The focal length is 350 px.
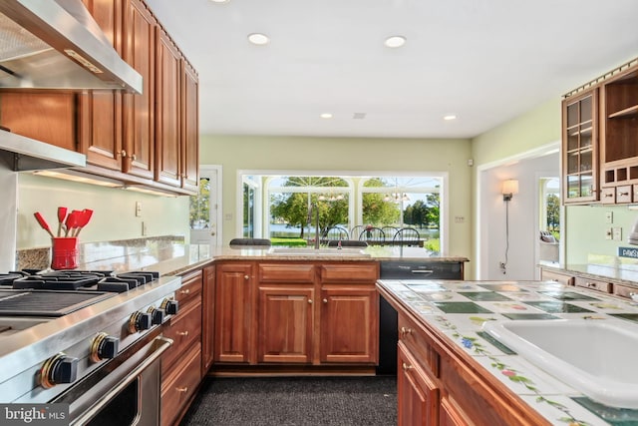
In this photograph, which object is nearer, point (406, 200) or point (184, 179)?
point (184, 179)

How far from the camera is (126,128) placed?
177 centimetres

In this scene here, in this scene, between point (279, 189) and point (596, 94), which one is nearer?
point (596, 94)

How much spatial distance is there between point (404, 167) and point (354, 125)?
4.35ft

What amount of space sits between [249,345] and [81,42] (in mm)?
2160

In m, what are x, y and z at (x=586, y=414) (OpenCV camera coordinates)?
(0.39, 0.29, 0.51)

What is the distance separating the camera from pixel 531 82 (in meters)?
3.34

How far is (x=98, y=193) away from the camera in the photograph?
7.12ft

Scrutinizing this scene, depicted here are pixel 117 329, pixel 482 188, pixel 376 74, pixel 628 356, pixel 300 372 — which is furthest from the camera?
pixel 482 188

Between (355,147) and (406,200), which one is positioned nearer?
(355,147)

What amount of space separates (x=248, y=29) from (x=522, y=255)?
209 inches

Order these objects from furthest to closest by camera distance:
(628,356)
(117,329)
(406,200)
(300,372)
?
(406,200) → (300,372) → (117,329) → (628,356)

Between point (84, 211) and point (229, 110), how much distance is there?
9.16ft

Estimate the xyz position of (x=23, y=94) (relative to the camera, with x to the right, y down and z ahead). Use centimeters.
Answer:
(-120, -48, 143)

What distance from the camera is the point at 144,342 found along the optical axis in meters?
1.26

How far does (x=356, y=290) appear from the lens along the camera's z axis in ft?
8.61

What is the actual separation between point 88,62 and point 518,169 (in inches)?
239

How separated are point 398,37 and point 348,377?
2507mm

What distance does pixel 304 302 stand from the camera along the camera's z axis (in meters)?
2.62

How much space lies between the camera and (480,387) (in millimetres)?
673

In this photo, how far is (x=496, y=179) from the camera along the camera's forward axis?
18.7ft

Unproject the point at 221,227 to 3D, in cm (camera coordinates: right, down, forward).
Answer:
(-156, 24, 565)

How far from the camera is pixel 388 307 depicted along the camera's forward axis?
8.55 ft
